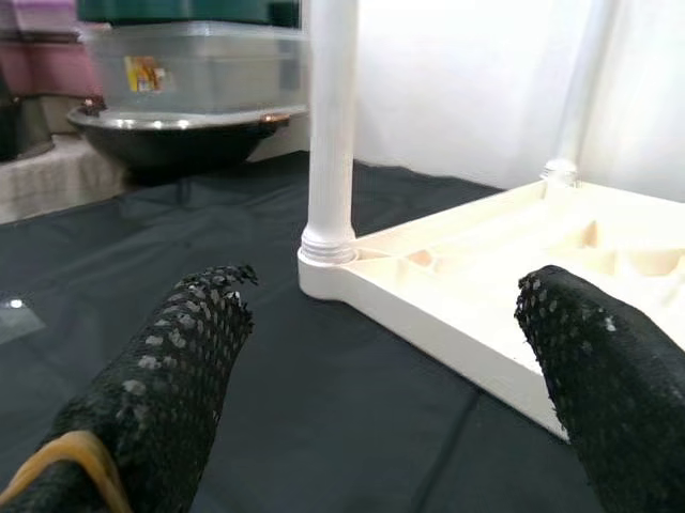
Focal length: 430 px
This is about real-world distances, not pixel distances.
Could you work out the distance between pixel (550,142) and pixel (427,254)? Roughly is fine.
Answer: 376 millimetres.
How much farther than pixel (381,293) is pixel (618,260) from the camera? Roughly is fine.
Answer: 71 millimetres.
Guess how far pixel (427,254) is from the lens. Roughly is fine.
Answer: 386 millimetres.
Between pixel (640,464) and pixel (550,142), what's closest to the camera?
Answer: Pixel (640,464).
